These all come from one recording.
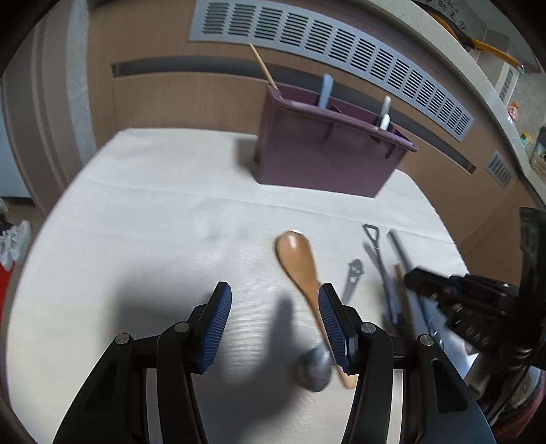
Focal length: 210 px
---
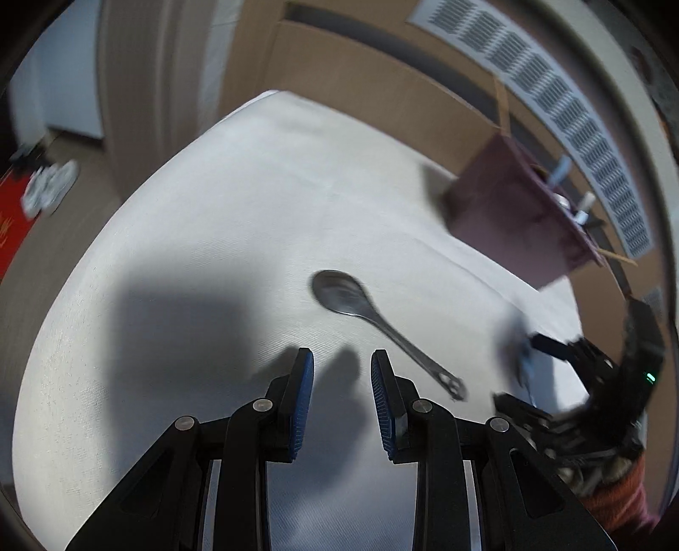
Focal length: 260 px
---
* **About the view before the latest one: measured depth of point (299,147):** 20.4 centimeters
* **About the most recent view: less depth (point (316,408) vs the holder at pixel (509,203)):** Point (316,408)
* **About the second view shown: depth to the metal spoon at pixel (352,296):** 16.3 centimeters
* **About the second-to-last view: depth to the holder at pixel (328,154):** 21.4 centimeters
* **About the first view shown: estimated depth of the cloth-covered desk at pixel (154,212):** 17.7 centimeters
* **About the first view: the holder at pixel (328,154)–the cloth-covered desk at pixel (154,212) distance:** 19.0 centimeters
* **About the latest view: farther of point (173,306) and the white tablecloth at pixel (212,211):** The white tablecloth at pixel (212,211)
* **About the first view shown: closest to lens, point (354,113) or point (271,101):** Point (271,101)
